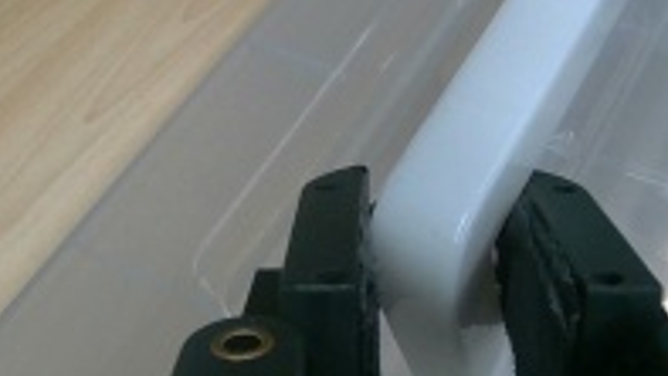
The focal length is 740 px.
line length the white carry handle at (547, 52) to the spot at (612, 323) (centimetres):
4.9
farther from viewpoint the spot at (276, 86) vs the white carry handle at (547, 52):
spot at (276, 86)
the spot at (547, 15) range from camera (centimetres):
11.7
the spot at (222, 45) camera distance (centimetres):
39.7
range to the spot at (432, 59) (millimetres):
406
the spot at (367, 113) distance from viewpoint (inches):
15.2
